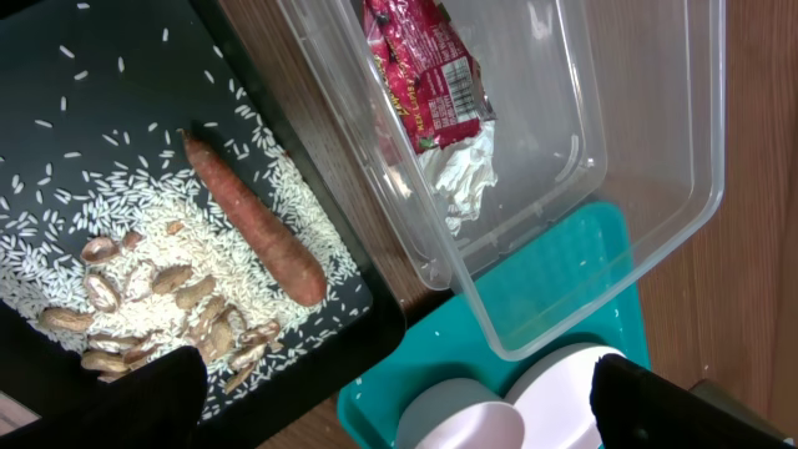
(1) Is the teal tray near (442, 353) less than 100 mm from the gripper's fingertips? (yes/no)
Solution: no
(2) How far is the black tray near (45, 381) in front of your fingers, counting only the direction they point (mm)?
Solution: about 94 mm
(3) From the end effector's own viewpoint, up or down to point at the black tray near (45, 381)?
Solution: down
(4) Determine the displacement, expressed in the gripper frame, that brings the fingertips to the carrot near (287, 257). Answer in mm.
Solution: left: 68 mm, then down: 52 mm, then forward: 140 mm
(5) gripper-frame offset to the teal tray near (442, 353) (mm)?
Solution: right: 37 mm, then down: 184 mm, then forward: 199 mm
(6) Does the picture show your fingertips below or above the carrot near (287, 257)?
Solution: below
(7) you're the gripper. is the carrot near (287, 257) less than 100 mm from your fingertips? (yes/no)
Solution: no
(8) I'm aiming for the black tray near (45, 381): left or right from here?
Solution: left
